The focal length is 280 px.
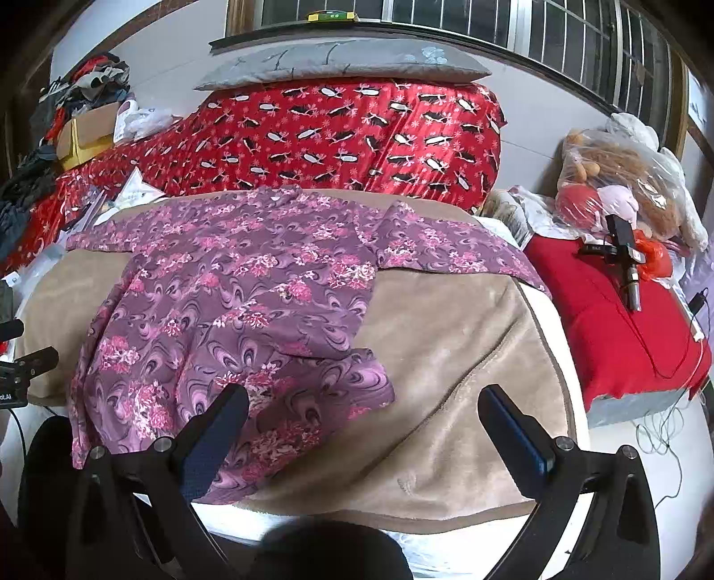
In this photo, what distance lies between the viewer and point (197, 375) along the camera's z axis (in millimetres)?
196

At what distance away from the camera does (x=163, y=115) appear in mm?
541

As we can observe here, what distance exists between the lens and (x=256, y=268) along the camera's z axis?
1.051ft

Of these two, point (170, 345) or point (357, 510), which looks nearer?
point (357, 510)

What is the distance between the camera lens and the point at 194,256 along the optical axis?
0.337 meters

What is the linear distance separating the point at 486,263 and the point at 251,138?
1.933ft

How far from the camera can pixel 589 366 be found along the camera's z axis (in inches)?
13.49

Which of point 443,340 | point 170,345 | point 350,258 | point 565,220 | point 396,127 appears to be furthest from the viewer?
point 565,220

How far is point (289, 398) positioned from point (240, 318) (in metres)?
0.081

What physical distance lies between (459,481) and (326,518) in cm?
11.3

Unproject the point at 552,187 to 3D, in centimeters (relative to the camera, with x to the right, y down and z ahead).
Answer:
(71.4, -44.3, 78.3)

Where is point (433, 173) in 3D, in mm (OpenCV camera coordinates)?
(164, -305, 572)

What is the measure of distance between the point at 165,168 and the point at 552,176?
4.236ft

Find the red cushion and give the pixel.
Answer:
[625,321]

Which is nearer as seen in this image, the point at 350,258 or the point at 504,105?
the point at 350,258

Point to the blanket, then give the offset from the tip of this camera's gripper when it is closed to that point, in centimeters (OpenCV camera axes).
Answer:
(431, 364), offset (6.7, 2.2, 13.1)

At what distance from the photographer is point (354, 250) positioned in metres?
0.365

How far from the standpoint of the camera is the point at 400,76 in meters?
0.429

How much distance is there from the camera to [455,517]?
16.3cm
